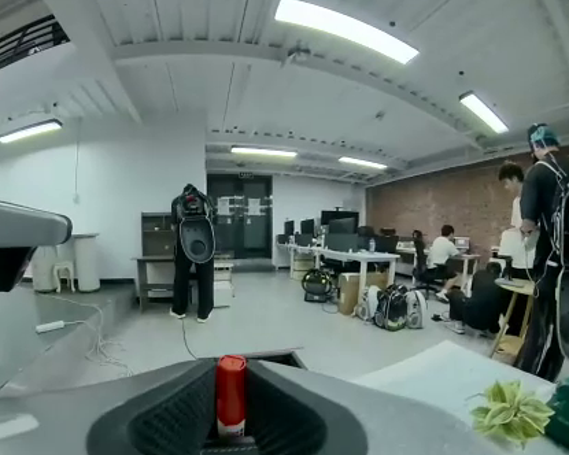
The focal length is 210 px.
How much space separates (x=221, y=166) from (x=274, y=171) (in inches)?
51.18

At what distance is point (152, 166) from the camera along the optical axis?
2.500 metres

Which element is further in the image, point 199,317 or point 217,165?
point 217,165

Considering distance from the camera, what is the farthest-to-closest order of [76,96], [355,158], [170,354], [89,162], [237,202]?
[237,202] > [355,158] > [89,162] > [76,96] > [170,354]

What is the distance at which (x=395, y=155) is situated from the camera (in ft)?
15.064

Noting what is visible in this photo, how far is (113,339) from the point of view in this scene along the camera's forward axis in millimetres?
1302

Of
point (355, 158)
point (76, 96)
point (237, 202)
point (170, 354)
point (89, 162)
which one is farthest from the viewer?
point (237, 202)

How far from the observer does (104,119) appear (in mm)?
2226

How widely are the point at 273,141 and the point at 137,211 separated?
8.836 feet

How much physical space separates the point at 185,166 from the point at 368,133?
10.395 ft

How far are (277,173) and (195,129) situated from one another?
2.730 meters

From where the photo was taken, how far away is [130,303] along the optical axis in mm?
2075

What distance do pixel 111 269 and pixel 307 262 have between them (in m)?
3.651

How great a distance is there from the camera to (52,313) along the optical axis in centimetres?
100.2

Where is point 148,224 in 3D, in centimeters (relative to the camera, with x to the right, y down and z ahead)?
(-177.1, -9.5, 236.6)

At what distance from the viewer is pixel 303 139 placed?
13.250ft

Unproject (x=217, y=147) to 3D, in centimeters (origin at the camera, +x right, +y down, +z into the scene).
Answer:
(-131.2, -169.2, 406.7)

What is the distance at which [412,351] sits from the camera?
162.7cm

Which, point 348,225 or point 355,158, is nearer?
point 348,225

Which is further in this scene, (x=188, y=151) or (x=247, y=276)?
(x=247, y=276)

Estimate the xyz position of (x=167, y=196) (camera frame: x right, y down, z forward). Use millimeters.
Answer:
(-1571, -472, 2566)

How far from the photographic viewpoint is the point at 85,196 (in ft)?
6.890

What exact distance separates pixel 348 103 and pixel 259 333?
318.1 centimetres
